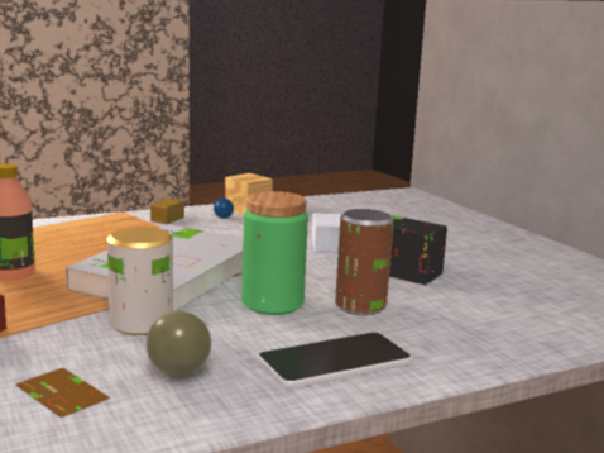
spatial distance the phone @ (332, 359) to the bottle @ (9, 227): 47.1 cm.
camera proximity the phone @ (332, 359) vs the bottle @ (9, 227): The phone.
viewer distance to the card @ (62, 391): 73.9 cm.
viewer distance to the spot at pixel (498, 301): 102.9 cm.
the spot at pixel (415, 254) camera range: 107.2 cm.
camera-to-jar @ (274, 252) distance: 92.0 cm.
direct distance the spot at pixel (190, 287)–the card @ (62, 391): 25.8 cm.
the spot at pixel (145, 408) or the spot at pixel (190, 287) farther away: The spot at pixel (190, 287).
